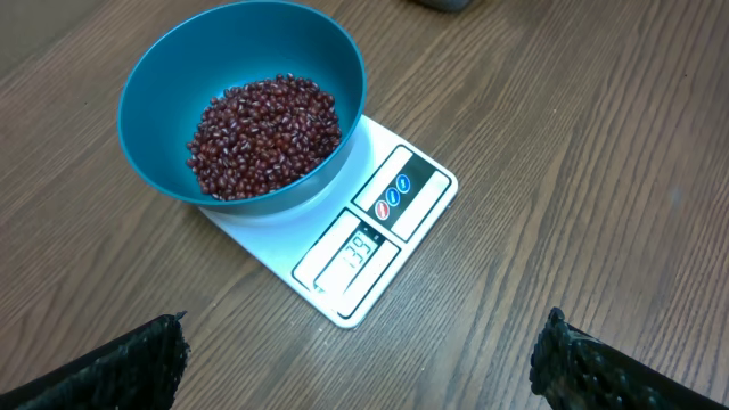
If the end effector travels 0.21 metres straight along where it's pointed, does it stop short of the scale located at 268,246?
No.
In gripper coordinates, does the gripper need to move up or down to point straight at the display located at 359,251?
Down.
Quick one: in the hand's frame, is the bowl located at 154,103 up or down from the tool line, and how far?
0.022 metres up.
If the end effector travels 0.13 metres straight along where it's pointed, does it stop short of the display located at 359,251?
Yes.
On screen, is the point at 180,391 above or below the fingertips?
Below.
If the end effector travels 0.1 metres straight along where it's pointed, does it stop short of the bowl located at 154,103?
Yes.
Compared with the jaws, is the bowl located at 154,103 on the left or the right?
left
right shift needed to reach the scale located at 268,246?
No.
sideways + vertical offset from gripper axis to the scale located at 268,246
0.075 metres to the left and 0.081 metres down.
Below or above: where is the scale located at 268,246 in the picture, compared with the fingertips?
Above.
